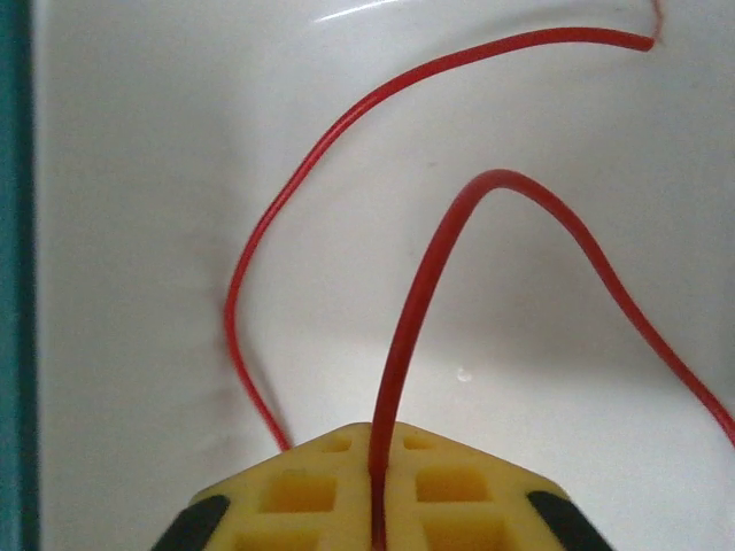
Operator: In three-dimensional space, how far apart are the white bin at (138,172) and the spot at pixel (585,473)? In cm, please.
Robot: roughly 13.7cm
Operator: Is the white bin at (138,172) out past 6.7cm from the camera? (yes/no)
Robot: yes
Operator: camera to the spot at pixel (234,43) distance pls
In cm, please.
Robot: roughly 12.7cm
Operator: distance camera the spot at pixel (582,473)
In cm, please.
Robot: roughly 11.8cm
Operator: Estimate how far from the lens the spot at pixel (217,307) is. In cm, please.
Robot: roughly 13.4cm
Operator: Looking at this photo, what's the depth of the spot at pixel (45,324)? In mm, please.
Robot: roughly 86mm
